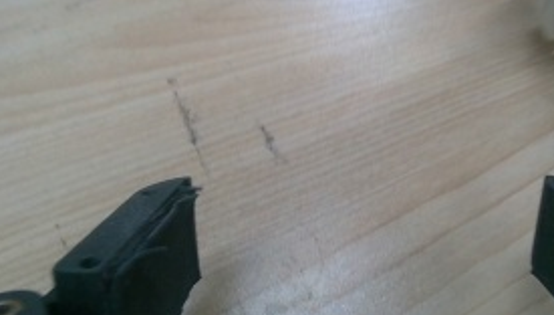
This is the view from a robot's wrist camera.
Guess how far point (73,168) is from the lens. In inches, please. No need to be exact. 5 in
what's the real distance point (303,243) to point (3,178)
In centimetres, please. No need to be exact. 9 cm
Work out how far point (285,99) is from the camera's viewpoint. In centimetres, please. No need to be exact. 15 cm
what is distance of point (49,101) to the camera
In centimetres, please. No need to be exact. 15 cm
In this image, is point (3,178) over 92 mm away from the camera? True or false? true
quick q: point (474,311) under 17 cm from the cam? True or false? true
